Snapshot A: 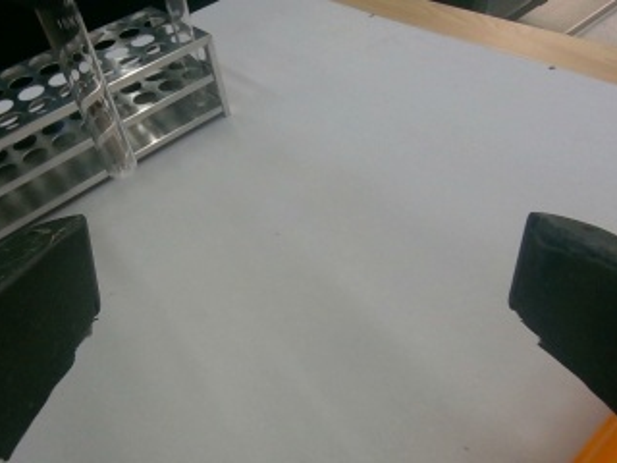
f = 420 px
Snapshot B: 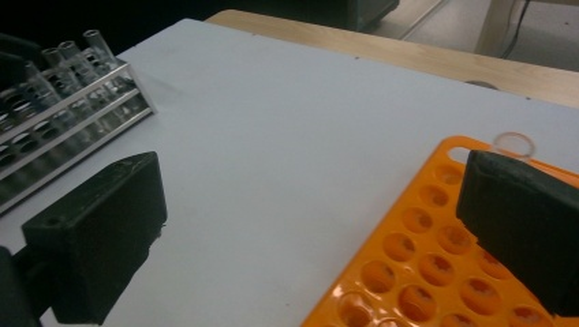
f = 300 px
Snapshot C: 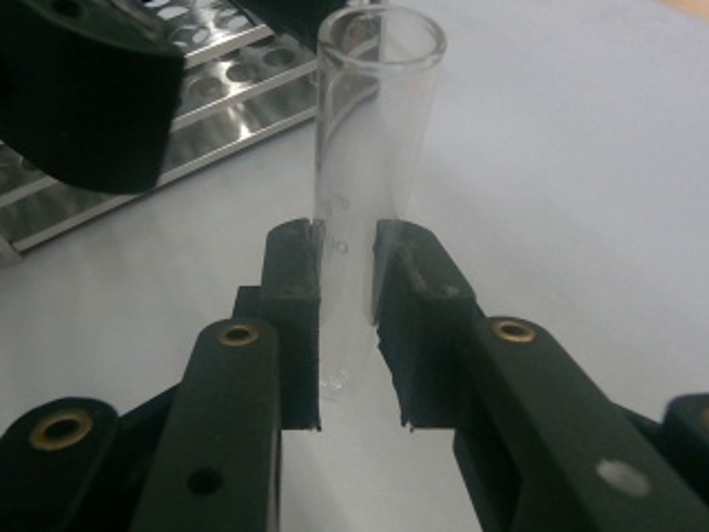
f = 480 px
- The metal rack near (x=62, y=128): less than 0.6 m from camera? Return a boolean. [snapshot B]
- true
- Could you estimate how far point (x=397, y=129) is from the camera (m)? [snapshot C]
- About 0.068 m from the camera.
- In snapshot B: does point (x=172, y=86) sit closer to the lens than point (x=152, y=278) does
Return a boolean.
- false
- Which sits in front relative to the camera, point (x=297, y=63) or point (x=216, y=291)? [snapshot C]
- Point (x=216, y=291), I think.
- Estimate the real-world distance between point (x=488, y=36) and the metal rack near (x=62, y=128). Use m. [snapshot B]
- Estimated: 1.631 m.
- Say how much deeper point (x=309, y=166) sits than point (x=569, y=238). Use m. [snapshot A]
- That's about 0.241 m.
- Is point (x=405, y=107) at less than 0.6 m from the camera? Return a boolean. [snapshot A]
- true
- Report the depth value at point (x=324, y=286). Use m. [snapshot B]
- That's 0.212 m.
